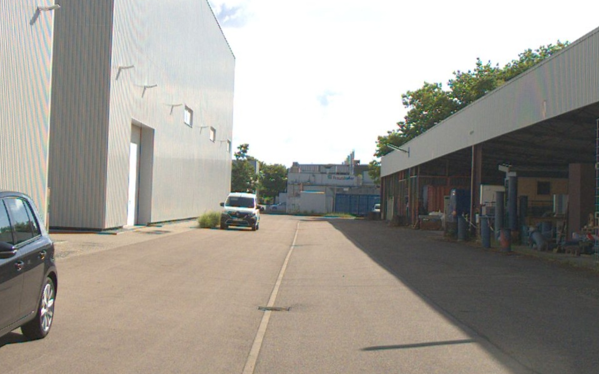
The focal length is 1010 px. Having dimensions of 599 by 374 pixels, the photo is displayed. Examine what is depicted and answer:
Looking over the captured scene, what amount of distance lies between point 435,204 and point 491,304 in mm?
48633

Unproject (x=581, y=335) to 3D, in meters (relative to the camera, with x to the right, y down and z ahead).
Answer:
(3.23, 1.63, 11.83)

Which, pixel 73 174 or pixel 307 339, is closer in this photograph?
pixel 307 339

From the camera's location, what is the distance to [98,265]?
20.4 m

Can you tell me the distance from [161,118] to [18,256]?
4118cm

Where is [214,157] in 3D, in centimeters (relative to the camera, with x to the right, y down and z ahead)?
(-663, -223, 7876)

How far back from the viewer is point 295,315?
1428 centimetres

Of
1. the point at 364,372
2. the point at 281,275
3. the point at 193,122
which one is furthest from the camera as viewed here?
the point at 193,122

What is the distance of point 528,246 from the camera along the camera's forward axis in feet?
106

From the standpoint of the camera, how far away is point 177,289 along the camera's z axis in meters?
17.0

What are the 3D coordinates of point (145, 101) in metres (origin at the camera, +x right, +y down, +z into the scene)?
(-6.79, -3.57, 43.88)

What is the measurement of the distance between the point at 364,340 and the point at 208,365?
246cm

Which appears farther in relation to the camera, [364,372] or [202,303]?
[202,303]

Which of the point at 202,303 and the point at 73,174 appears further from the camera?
the point at 73,174

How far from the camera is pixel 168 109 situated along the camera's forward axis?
168 feet

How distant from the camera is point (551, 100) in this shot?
30.2 metres

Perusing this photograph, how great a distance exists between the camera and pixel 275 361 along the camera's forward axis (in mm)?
10196

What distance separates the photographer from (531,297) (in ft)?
54.5

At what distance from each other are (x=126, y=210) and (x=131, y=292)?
24.5 metres

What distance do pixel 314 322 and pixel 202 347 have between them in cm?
285

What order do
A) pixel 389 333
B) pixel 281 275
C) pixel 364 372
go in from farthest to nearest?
pixel 281 275 → pixel 389 333 → pixel 364 372

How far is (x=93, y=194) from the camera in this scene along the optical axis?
36.4 meters

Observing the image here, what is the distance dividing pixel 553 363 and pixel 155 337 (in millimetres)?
4292
